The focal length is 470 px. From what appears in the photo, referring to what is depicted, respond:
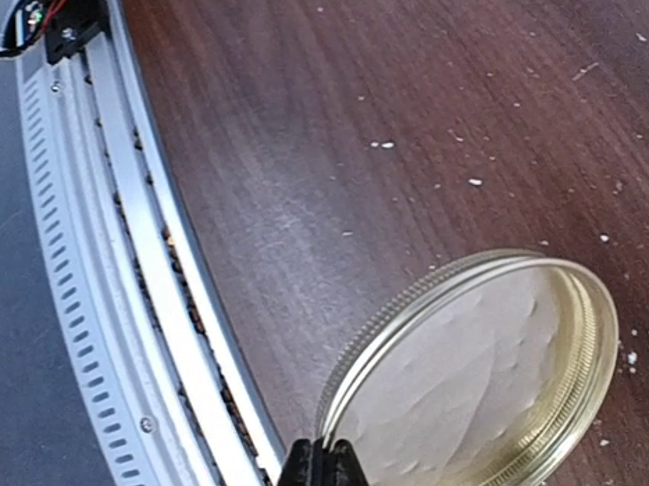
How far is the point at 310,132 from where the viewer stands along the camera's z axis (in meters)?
0.261

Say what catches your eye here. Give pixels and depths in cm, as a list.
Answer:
- gold metal lid (481,383): 10.9 cm

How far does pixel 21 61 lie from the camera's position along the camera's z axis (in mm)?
362

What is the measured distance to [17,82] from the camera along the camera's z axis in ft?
1.178

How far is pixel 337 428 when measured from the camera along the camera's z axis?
0.289ft

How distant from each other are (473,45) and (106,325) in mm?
286

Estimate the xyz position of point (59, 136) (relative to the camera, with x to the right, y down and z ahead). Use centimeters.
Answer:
(-21.0, -8.1, 32.6)

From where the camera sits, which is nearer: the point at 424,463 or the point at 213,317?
the point at 424,463

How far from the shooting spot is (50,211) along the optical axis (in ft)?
1.045

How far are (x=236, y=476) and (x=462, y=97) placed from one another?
0.248 meters

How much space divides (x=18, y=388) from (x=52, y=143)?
200mm

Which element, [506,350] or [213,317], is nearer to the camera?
[506,350]

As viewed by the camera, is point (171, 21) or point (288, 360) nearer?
point (288, 360)

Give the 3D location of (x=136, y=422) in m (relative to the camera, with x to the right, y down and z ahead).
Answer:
(-0.120, 0.118, 0.274)

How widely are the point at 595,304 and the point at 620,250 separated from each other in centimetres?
12.4

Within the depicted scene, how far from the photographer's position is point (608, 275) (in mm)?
203

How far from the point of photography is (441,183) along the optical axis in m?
0.234

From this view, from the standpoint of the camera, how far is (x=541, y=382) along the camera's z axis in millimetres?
114
